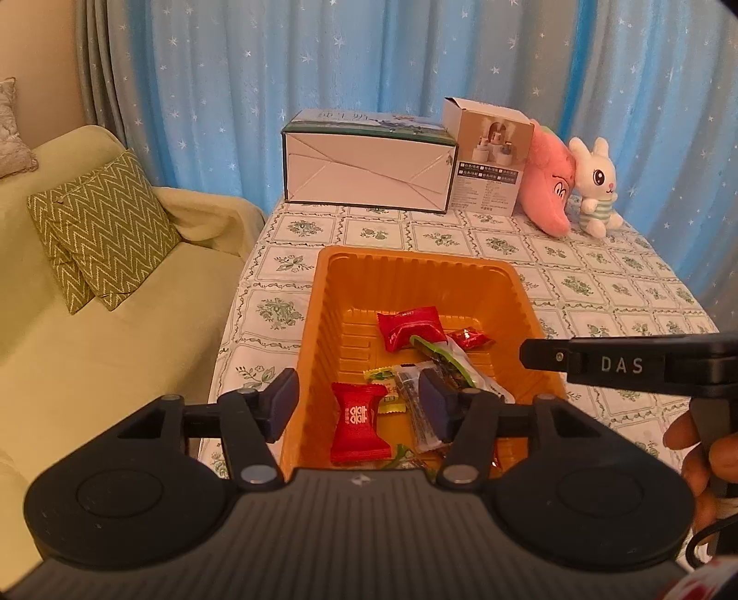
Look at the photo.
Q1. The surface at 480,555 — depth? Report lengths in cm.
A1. Roughly 3.9 centimeters.

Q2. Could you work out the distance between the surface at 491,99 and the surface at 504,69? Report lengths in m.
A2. Roughly 0.089 meters.

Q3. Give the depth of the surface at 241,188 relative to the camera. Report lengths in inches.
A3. Roughly 42.5 inches.

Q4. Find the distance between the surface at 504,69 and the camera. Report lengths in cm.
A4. Roughly 63.5 centimeters.

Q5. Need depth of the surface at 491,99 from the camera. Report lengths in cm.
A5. Roughly 69.6 centimeters.

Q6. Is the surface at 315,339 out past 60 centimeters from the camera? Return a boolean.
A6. False

